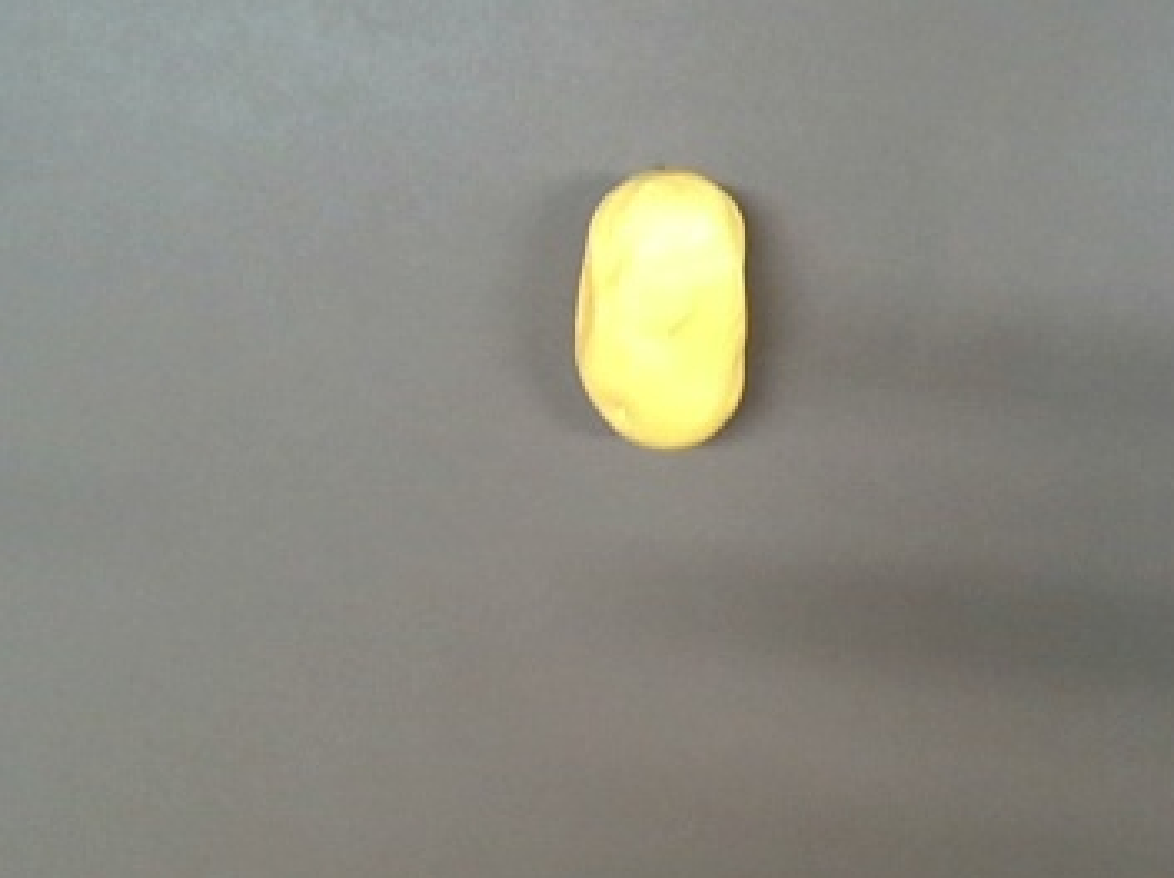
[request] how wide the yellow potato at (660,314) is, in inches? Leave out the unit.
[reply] 2.1
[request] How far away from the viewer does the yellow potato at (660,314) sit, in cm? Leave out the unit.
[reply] 40.5
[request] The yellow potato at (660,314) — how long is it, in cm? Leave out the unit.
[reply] 9.1
